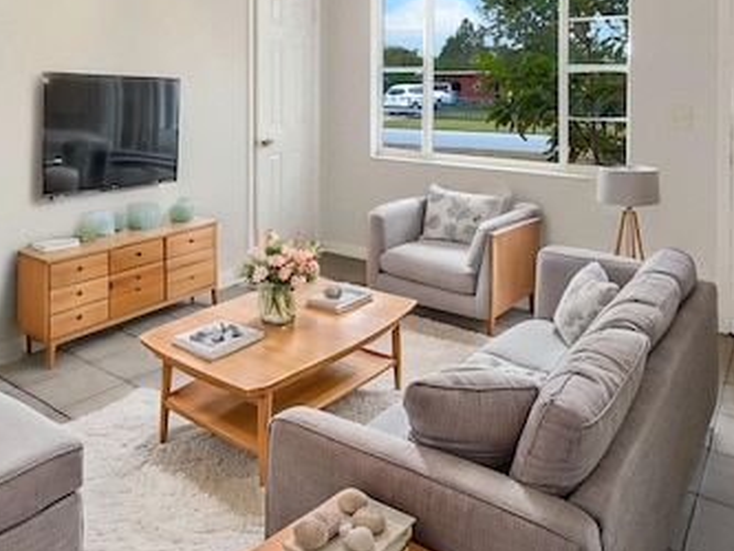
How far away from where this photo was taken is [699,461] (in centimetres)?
286

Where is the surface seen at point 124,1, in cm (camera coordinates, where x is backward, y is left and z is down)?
(-417, 147, -167)

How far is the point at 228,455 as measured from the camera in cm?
290

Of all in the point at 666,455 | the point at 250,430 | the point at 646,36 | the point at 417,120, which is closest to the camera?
the point at 666,455

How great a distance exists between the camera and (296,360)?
2.80 metres

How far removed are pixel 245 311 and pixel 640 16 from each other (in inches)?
120

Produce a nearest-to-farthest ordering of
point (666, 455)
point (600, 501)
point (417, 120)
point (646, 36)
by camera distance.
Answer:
point (600, 501)
point (666, 455)
point (646, 36)
point (417, 120)

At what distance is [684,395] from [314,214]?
13.8 feet

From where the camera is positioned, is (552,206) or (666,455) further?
(552,206)

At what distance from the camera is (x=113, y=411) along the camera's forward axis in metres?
3.27

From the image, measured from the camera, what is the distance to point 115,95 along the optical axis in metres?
4.15

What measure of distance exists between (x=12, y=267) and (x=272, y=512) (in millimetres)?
2634

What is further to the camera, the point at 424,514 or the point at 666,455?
the point at 666,455

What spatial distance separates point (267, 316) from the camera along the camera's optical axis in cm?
314

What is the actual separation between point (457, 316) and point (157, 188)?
214 centimetres

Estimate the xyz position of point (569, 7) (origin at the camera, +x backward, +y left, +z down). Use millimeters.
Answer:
(-4658, -1402, -1853)

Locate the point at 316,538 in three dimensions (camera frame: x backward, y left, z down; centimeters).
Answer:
(-152, 10, 54)

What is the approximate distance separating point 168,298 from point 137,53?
153 centimetres

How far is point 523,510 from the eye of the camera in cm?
152

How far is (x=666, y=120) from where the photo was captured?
4266 mm

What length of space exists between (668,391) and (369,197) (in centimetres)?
410

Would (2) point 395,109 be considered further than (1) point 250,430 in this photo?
Yes

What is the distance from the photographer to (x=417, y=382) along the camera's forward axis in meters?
1.75
